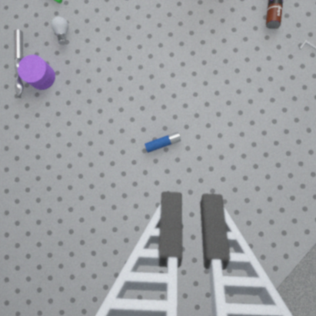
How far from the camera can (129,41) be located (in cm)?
43.6

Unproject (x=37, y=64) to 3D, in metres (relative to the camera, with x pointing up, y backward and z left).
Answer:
(0.129, -0.410, 0.166)

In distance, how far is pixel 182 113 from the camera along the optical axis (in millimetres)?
417

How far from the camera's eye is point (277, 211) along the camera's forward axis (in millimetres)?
390

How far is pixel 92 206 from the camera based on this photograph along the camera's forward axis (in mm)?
413

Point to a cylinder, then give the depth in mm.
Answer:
[36, 72], 409 mm

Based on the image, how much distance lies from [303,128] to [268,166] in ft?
0.24

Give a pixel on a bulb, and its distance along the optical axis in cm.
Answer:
[60, 28], 42.5 cm

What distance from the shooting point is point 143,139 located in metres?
0.42

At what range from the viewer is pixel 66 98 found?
434 millimetres

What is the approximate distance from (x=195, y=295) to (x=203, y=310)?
22 millimetres

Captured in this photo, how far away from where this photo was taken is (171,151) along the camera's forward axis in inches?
16.22

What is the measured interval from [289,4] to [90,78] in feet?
1.02

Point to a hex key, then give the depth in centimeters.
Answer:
(313, 47), 40.9 centimeters

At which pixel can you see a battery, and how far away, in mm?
(162, 142), 400 mm

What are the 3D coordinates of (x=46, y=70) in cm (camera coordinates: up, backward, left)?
(12.1, -41.1, 15.4)

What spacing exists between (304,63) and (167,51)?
0.20 meters

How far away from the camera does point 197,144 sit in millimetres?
410
